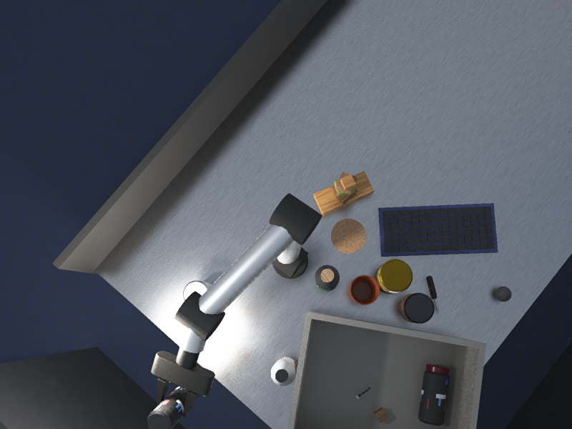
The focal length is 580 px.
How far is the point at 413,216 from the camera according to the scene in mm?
1526

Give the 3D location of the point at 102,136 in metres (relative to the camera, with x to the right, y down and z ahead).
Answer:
(-0.733, -0.310, 2.306)

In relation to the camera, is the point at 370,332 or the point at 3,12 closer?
the point at 370,332

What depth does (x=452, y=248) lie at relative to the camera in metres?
1.503

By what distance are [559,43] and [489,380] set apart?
3.827 feet

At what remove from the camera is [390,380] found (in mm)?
1474

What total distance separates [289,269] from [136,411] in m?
0.922

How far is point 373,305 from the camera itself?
1.510 meters

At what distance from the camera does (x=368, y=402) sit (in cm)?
146.9

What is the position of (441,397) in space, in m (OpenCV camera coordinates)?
(0.378, 0.444, 1.401)

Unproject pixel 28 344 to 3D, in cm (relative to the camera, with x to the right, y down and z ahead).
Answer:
(-98.0, 49.6, 219.3)

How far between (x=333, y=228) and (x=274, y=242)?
455 millimetres

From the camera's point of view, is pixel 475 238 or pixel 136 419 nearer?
pixel 475 238

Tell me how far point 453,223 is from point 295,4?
701mm

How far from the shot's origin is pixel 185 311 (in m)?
1.158

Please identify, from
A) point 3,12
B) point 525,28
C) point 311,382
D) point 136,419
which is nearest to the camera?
point 311,382

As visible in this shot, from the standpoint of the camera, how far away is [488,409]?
2.046 m

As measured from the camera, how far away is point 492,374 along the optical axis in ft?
6.771

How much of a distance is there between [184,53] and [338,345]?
141.3 cm

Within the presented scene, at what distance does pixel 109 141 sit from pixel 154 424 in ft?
4.631

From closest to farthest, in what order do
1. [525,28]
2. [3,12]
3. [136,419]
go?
1. [525,28]
2. [136,419]
3. [3,12]

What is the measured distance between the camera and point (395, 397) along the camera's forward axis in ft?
4.810

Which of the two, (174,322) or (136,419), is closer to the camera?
(174,322)
